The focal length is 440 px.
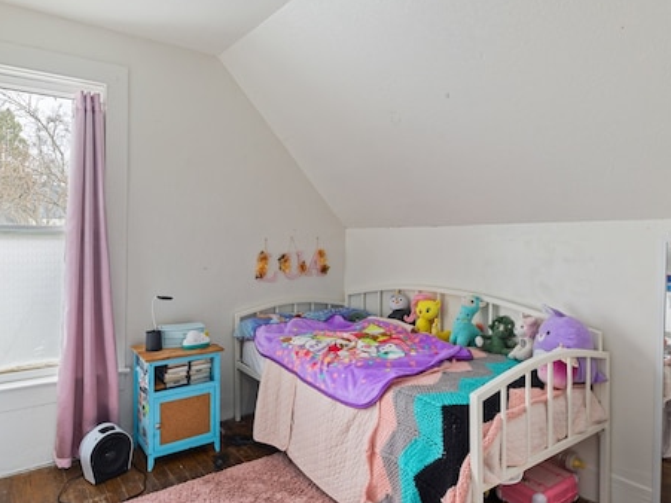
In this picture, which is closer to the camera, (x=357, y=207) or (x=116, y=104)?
(x=116, y=104)

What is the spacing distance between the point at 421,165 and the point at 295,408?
159 centimetres

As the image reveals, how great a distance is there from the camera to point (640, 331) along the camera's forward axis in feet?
7.17

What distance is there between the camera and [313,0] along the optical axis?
215 cm

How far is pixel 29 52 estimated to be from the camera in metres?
2.23

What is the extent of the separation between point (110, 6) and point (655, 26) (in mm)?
2421

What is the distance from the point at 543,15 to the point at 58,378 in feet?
9.41

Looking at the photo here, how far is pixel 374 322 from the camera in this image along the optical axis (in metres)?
3.11

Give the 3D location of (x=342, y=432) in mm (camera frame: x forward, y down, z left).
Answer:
(2073, 851, -27)

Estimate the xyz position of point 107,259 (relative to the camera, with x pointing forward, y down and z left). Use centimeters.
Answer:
(242, 5, 132)

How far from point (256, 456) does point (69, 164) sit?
2032mm

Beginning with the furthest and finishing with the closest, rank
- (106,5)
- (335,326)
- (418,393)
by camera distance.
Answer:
(335,326) > (106,5) > (418,393)

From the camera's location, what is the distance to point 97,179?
2362 millimetres

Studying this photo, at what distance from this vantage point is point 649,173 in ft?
6.52

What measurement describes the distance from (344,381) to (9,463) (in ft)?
6.19

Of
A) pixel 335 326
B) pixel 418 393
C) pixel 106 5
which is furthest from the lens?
pixel 335 326

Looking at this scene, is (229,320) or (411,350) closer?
(411,350)

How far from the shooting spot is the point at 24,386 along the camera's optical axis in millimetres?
2247

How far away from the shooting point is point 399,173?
285 cm

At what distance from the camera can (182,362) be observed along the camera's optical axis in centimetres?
248

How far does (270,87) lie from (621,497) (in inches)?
117

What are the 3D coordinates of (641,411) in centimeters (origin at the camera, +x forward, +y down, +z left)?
(219, 74, -141)

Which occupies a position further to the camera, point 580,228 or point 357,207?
point 357,207
